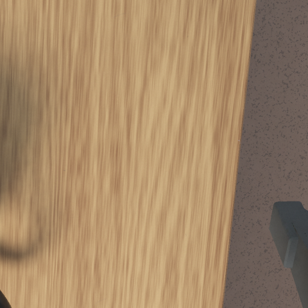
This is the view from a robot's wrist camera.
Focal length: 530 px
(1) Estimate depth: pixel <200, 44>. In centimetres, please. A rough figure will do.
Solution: Pixel <200, 44> sits about 33 cm away.
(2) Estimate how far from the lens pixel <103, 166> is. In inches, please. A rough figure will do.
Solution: Close to 13 in.
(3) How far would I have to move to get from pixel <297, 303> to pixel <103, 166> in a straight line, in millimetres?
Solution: I get 1378 mm.
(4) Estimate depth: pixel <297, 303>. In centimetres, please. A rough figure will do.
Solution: Somewhere near 157 cm.
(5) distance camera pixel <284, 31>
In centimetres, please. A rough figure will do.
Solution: I'd say 139 cm.
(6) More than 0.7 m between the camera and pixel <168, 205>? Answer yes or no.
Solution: No.
